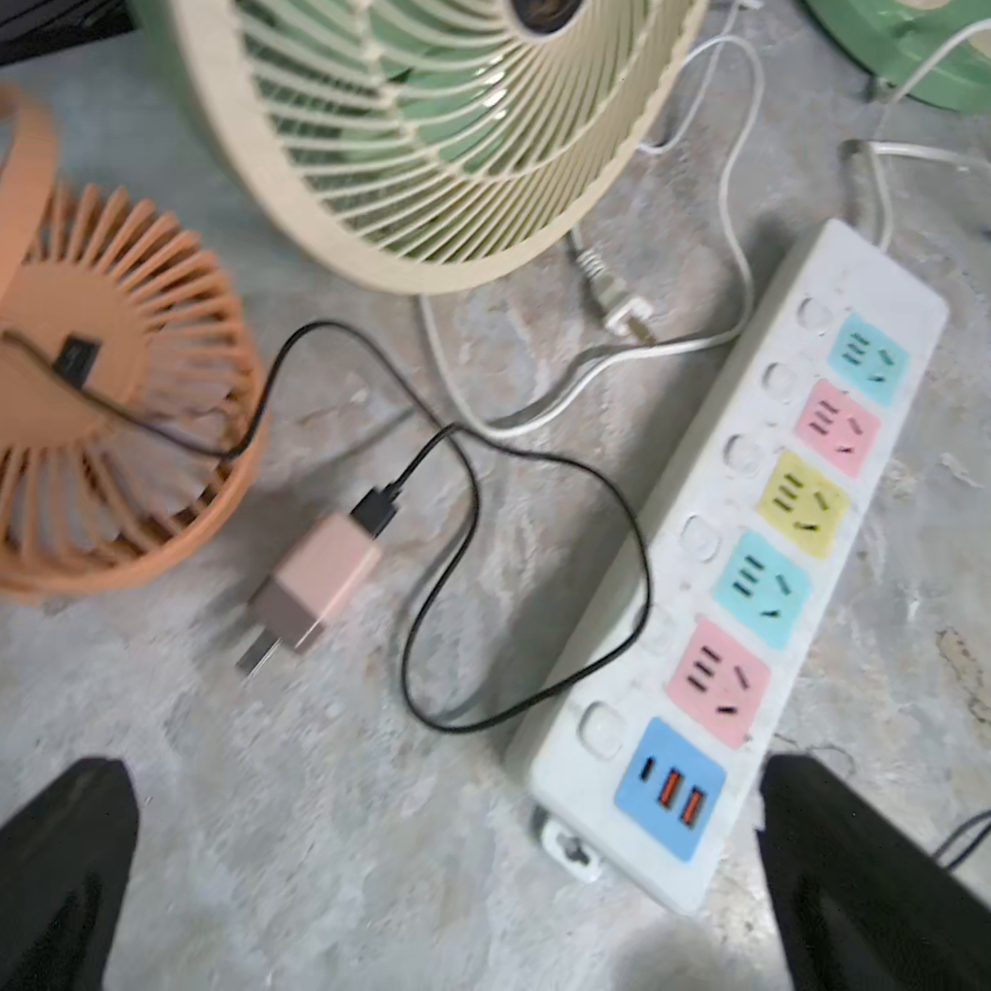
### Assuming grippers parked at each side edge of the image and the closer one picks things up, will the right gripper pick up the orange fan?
no

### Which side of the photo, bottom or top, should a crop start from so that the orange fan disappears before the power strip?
top

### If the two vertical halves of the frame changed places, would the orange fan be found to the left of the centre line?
no

